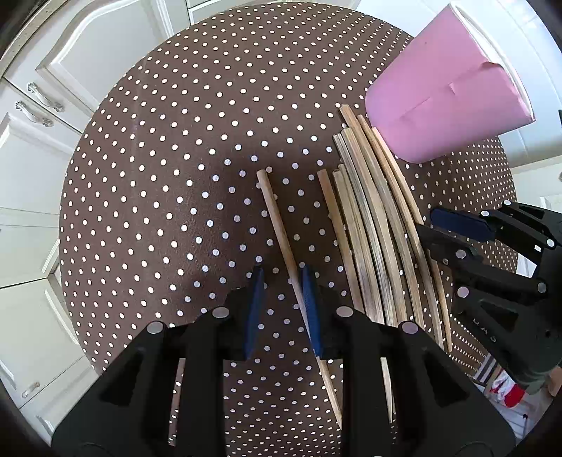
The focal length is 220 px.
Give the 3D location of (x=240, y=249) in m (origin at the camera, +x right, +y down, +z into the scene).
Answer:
(-0.027, 0.020, 0.137)

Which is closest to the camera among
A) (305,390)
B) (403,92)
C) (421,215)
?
(403,92)

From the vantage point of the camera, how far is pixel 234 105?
141 mm

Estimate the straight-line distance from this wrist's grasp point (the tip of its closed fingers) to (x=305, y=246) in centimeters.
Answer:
2.6

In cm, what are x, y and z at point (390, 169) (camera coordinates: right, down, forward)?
(8.2, -3.8, 14.9)

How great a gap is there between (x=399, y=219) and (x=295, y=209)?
0.077 meters

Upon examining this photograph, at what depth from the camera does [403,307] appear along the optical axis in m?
0.133

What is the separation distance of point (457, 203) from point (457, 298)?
137mm

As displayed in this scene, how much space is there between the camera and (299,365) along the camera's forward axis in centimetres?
13.9

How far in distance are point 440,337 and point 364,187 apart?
0.538 ft

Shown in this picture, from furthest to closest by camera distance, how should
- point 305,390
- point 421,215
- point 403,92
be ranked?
point 421,215 → point 305,390 → point 403,92

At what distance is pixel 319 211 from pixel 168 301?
0.402 ft

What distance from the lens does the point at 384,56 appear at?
169mm

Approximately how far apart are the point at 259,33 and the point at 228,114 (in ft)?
0.326

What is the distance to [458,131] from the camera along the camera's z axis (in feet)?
0.336

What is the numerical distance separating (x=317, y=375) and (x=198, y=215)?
15.3 cm

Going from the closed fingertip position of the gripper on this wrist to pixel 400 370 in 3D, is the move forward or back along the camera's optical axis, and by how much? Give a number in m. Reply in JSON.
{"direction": "back", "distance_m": 0.078}

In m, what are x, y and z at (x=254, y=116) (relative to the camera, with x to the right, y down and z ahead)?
(-0.020, -0.073, 0.143)

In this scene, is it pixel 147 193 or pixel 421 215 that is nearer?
pixel 147 193

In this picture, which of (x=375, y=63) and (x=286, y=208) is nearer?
(x=286, y=208)

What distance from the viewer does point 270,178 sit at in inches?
5.60

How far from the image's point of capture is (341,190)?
14.1 centimetres

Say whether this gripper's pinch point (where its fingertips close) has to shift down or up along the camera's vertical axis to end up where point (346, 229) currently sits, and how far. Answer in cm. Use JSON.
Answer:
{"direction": "up", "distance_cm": 2.7}

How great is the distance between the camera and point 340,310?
0.262 ft

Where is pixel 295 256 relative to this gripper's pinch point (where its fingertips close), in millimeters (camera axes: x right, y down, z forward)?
(8, -10, 12)

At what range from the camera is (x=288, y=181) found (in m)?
0.144
